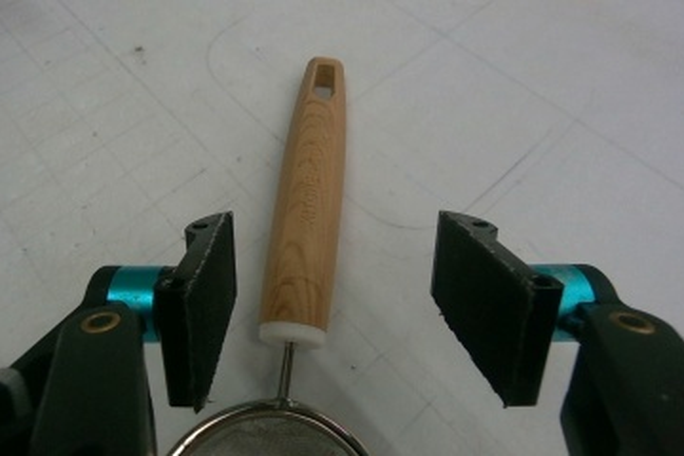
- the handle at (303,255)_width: 21 mm.
